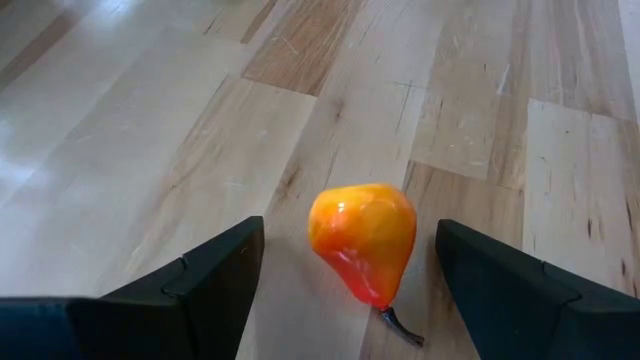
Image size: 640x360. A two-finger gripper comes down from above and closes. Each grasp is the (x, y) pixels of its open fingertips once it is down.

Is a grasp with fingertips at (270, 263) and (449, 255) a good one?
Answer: Yes

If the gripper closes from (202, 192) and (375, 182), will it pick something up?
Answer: No

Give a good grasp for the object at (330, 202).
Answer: [[275, 221], [436, 289]]

